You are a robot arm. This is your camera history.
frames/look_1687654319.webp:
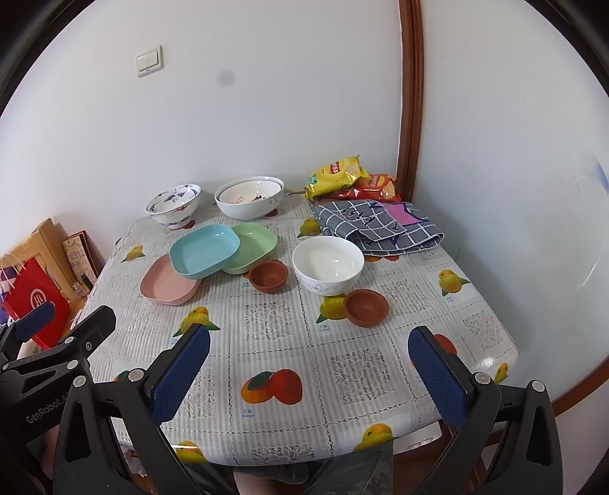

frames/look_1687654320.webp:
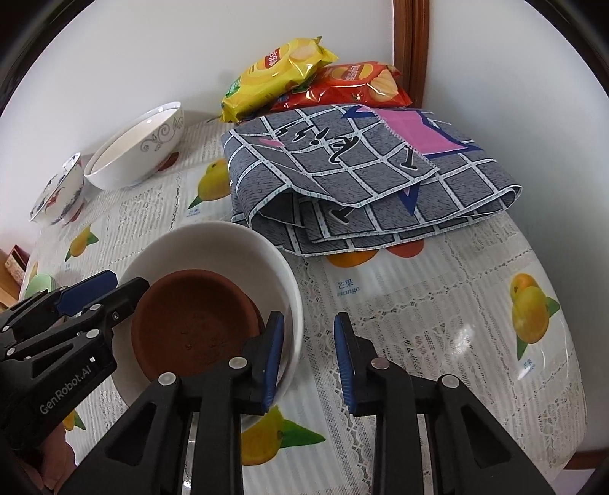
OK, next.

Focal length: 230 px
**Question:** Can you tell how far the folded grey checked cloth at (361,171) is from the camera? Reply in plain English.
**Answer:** The folded grey checked cloth at (361,171) lies at roughly 19 centimeters from the camera.

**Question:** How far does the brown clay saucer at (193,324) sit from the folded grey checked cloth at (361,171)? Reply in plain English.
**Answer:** Going straight from the folded grey checked cloth at (361,171) to the brown clay saucer at (193,324) covers 17 centimeters.

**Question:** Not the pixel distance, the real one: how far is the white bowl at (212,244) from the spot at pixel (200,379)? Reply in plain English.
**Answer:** Going straight from the white bowl at (212,244) to the spot at pixel (200,379) covers 9 centimeters.

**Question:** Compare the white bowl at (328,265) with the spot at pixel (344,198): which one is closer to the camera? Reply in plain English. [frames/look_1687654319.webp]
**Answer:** Between the white bowl at (328,265) and the spot at pixel (344,198), the lens is nearest to the white bowl at (328,265).

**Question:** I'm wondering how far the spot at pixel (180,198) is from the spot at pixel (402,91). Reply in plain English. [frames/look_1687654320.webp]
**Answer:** A straight line from the spot at pixel (402,91) to the spot at pixel (180,198) would be 31 centimeters long.

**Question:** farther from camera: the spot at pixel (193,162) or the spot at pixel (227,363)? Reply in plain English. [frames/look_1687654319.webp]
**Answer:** As for the spot at pixel (193,162) and the spot at pixel (227,363), the farther away is the spot at pixel (193,162).

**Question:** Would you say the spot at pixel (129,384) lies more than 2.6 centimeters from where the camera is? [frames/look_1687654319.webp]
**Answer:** yep

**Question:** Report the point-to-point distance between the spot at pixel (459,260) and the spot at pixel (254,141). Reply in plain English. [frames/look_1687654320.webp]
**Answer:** Going straight from the spot at pixel (459,260) to the spot at pixel (254,141) covers 21 centimeters.

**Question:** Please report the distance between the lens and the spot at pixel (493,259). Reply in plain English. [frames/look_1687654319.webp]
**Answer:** Relative to the camera, the spot at pixel (493,259) sits at a depth of 45 centimeters.

